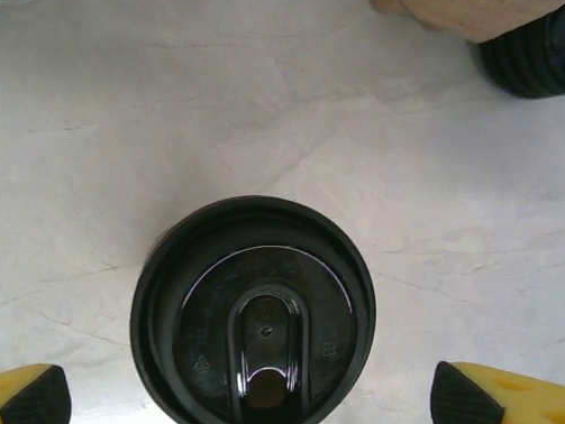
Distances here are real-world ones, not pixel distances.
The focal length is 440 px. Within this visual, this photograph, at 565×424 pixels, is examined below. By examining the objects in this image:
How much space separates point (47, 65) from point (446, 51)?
0.27 m

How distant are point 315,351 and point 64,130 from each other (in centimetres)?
17.7

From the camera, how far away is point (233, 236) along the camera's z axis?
0.14 meters

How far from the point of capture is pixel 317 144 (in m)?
0.29

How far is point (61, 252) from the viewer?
0.23 meters

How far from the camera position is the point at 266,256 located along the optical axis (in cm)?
14.1

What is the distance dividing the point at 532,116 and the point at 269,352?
0.32 m

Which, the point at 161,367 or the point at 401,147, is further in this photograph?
the point at 401,147

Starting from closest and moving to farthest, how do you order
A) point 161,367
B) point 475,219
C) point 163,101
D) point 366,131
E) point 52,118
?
point 161,367 → point 52,118 → point 163,101 → point 366,131 → point 475,219

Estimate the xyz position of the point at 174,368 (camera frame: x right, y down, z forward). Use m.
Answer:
(-0.034, 0.049, 0.134)

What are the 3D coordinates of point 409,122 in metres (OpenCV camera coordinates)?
(0.089, -0.063, 0.319)

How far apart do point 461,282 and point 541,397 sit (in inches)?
11.08

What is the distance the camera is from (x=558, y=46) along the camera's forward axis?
0.32 m

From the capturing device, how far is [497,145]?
35.1 centimetres

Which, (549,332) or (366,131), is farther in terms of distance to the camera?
(549,332)

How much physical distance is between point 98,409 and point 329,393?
0.15 meters

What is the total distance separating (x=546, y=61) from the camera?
0.30 meters

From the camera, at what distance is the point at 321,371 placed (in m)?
0.15

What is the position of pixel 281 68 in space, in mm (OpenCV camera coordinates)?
(-1, -90, 280)

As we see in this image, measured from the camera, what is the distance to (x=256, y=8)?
0.895 ft

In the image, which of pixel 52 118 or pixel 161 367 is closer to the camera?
pixel 161 367

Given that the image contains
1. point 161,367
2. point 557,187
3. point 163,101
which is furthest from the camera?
point 557,187

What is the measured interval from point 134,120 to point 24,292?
0.11m
